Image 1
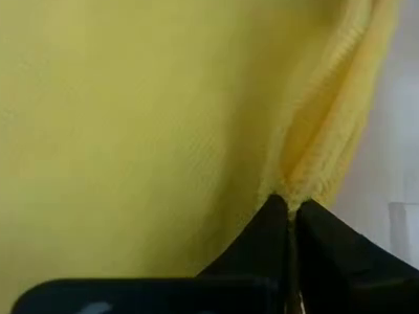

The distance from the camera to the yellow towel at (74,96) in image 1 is 4.5 in.
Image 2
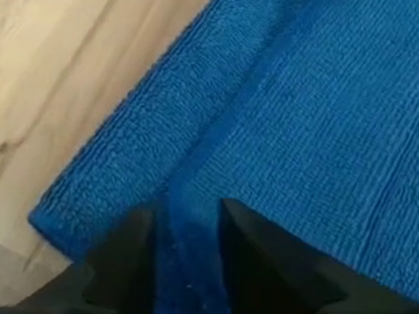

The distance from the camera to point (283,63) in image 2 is 5.9 in.
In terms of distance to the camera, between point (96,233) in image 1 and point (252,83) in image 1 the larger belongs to point (252,83) in image 1.
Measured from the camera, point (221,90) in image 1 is 4.9 in away.
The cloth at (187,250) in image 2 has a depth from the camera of 4.7 in.
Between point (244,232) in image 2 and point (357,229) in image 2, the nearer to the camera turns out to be point (244,232) in image 2.
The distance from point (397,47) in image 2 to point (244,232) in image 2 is 4.4 in.
